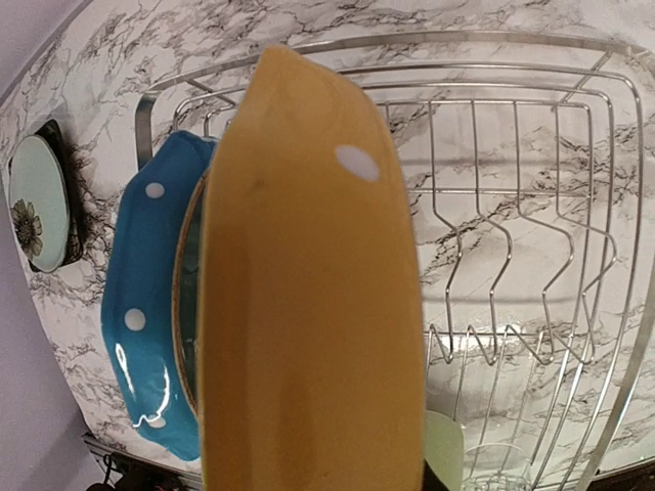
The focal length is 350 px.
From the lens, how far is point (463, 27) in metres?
0.218

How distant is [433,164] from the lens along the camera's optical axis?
0.828 feet

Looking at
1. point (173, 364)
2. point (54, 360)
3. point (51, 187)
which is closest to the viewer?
point (173, 364)

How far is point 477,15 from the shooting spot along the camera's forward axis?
0.212 meters

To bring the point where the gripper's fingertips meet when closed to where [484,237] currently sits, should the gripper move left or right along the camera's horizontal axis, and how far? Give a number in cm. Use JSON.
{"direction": "right", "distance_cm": 12.5}

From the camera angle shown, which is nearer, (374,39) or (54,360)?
(374,39)

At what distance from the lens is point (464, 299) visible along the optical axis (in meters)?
0.267

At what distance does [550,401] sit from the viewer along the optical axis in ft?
0.849

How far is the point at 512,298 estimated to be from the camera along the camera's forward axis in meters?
0.254

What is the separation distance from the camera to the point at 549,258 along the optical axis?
0.237 meters

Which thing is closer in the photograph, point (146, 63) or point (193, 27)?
point (193, 27)

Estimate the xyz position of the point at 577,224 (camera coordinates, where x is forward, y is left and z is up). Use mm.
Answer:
(224, -201, 14)

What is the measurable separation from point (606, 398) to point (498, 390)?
120 mm

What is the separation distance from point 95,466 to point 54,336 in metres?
0.367

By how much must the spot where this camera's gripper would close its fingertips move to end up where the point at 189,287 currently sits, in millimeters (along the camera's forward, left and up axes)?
(34, 51, 34)

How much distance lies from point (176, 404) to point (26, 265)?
2.010 ft

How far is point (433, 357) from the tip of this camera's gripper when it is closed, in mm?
222

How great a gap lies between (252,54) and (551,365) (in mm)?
380

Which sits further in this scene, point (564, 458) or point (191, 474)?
point (191, 474)

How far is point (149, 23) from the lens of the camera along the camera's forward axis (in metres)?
0.301

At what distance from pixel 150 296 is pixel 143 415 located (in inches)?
2.10

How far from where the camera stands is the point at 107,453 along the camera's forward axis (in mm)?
562

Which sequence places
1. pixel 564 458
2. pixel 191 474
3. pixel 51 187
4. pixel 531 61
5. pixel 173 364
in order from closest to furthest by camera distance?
pixel 173 364, pixel 531 61, pixel 564 458, pixel 51 187, pixel 191 474

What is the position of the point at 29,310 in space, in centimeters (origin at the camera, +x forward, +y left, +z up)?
(55.6, 60.8, -14.1)

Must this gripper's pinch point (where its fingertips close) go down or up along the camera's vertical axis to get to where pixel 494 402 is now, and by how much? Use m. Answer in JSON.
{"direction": "down", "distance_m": 0.097}

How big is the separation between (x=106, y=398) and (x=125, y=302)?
0.532 meters

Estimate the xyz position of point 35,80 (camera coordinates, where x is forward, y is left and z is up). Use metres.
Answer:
(0.388, 0.447, 0.255)
